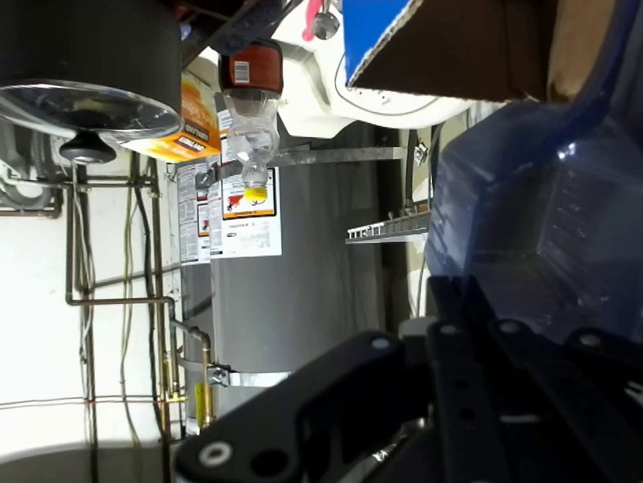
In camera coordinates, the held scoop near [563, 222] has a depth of 6.1 inches.
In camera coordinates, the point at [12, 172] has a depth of 71.9 inches.
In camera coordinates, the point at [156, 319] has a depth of 79.7 inches.
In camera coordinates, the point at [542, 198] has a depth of 6.1 inches.
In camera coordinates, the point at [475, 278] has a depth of 6.1 inches.
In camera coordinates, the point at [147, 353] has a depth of 79.3 inches.
